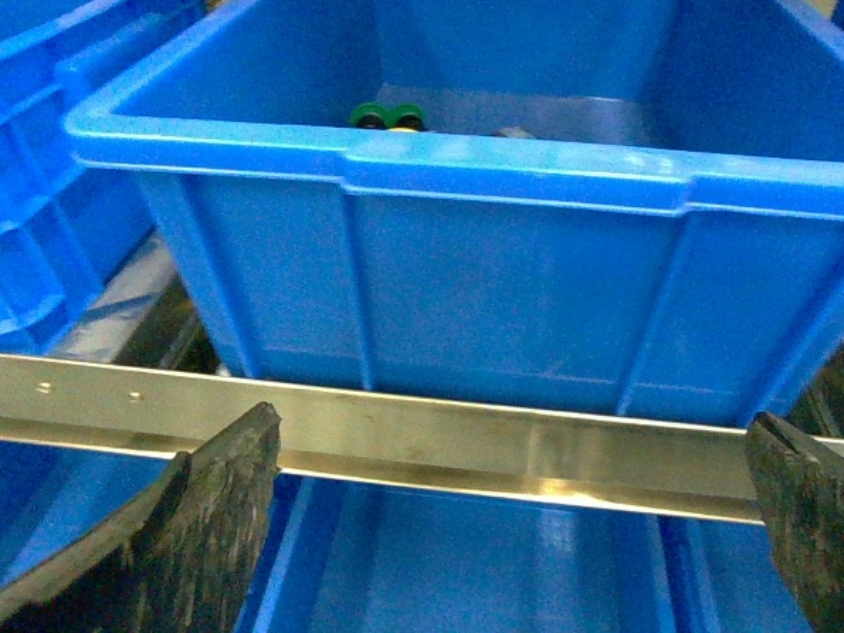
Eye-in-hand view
**From the wrist camera, does the bin at (670, 256) show up left or right of the gripper?**
right

**Give the end-effector-frame move to the shiny metal rail at (670, 459), all three parts.**
I'd say 9.3 centimeters to the right, 12.8 centimeters down and 11.4 centimeters forward.

**if the hand moves 5 centimeters straight ahead, does it still fall short of the bin at (670, 256)
Write 1 for yes and 0 for no.**
1

